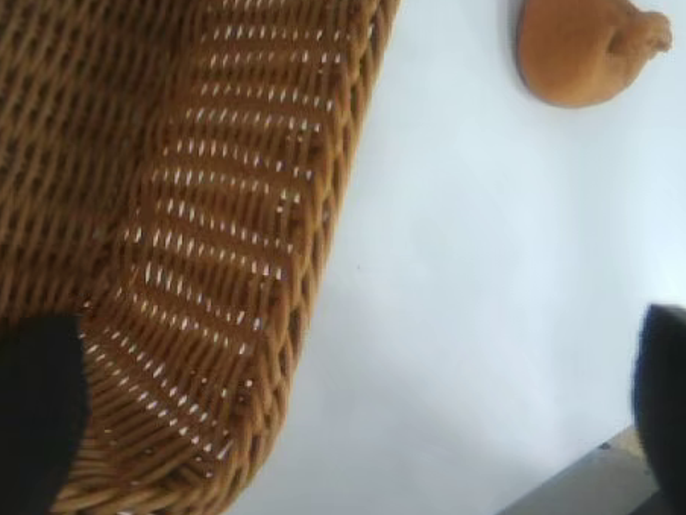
**Which is nearer to the camera, would you say: pixel 144,50 or pixel 595,166?**
Pixel 144,50.

**Which is more close to camera, pixel 582,152 or pixel 427,234?**
Pixel 427,234.

**Report the depth value at pixel 144,289.**
Around 0.275 m.

**Check which of pixel 424,432 and pixel 670,458 is farther from the camera.**
Pixel 424,432.

